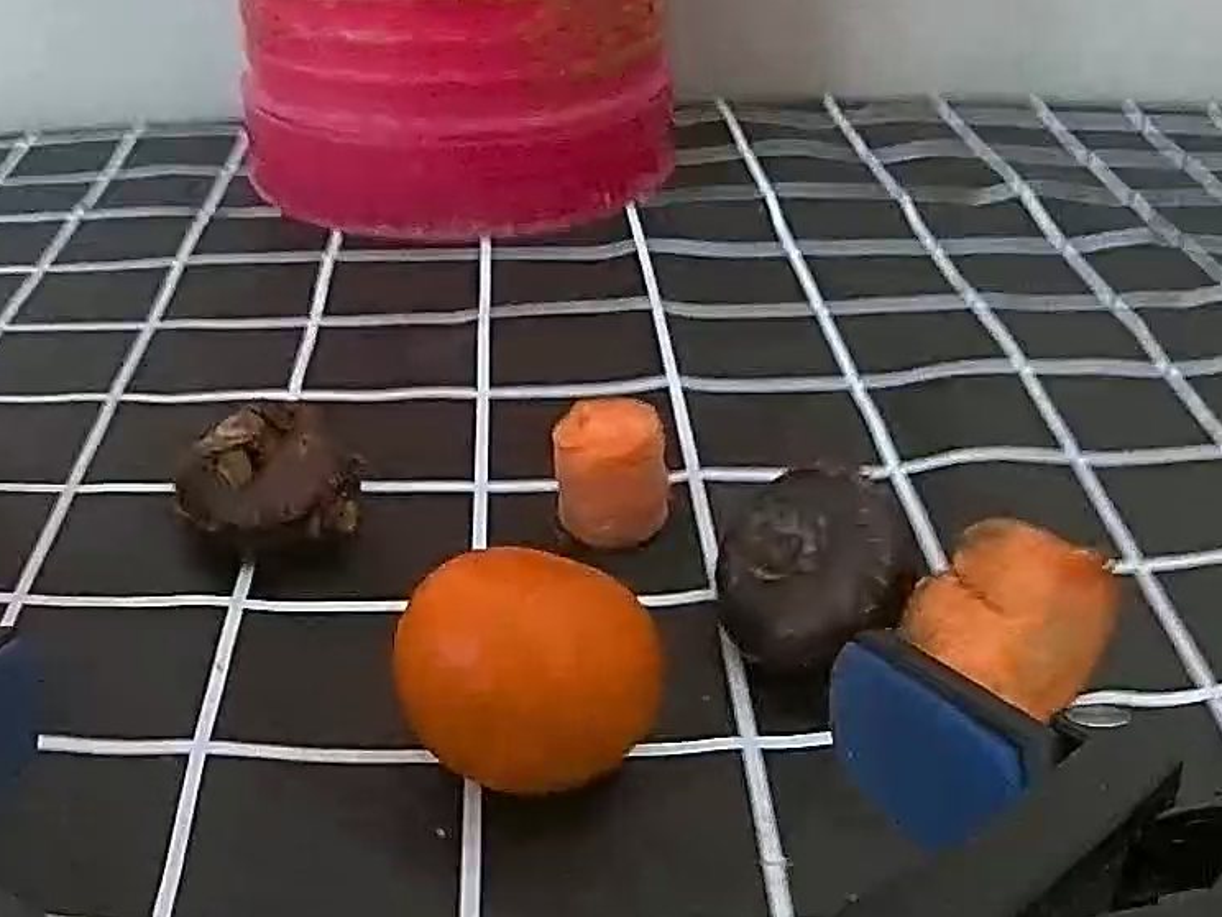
Q: Once the picture is given a quarter turn to the right, is the small orange fruit located at (524, 659) positioned higher or lower than the dark brown wrinkled fruit located at (270, 482)?
A: lower
Q: If this image were split down the middle into two tiles, which tile would lack the dark brown wrinkled fruit located at (270, 482), left or right?
A: right
Q: In a coordinate system for this image where y increases upward, would the dark brown wrinkled fruit located at (270, 482) get a higher y value than the small orange fruit located at (524, 659)?
A: yes
